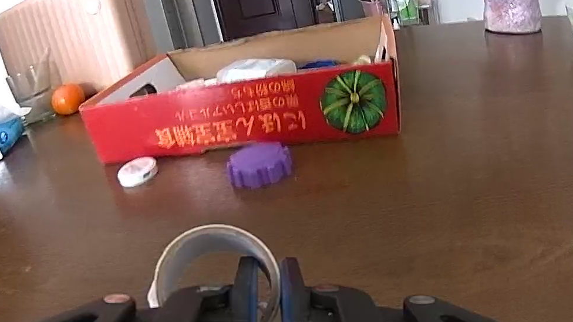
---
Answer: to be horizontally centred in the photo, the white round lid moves right.
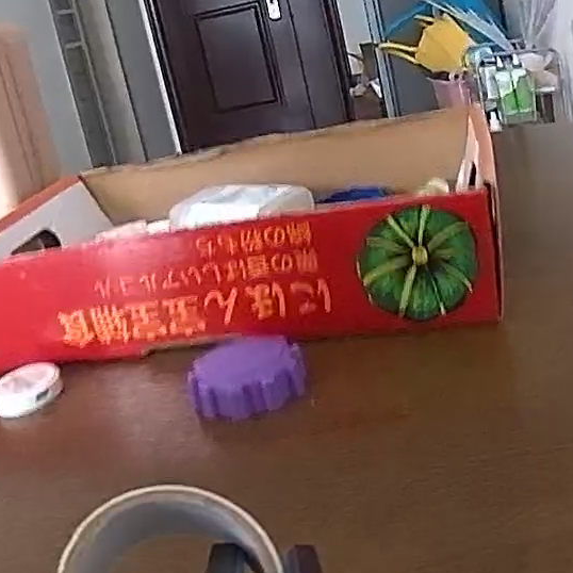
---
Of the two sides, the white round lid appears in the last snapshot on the left.
